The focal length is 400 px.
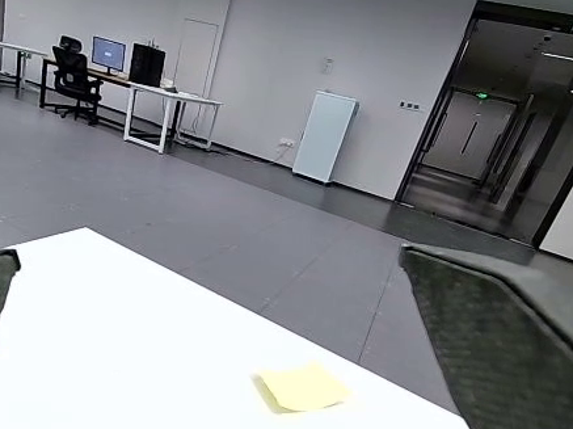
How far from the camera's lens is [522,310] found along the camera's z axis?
0.068 m

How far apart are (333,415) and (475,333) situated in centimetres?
36.9

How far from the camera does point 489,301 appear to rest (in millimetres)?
74

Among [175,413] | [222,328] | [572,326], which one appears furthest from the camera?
[222,328]

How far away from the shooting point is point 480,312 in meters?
0.076

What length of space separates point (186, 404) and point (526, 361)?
0.343 metres

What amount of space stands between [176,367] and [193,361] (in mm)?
24

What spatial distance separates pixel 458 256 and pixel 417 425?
42.3 centimetres

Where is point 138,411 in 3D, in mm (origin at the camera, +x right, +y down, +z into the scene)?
(-128, 170, 319)

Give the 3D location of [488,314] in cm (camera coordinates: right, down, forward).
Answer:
(3.5, 1.8, 7.4)

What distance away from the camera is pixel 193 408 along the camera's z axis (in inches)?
13.54

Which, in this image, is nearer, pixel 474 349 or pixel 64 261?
pixel 474 349

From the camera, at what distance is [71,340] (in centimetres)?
37.1

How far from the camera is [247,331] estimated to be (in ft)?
1.620

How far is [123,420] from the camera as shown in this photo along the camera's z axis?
0.306 m

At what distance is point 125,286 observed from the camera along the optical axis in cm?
50.1

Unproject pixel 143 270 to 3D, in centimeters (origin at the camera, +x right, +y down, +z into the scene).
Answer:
(-21.0, 8.2, 55.6)

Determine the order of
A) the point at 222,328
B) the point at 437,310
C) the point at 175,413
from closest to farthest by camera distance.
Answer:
the point at 437,310 < the point at 175,413 < the point at 222,328

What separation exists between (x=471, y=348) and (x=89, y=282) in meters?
0.500

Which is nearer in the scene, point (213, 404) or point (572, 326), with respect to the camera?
point (572, 326)

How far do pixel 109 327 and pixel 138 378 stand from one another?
8.4cm

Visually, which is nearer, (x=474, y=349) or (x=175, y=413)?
(x=474, y=349)

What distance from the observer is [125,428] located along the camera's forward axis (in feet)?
0.975
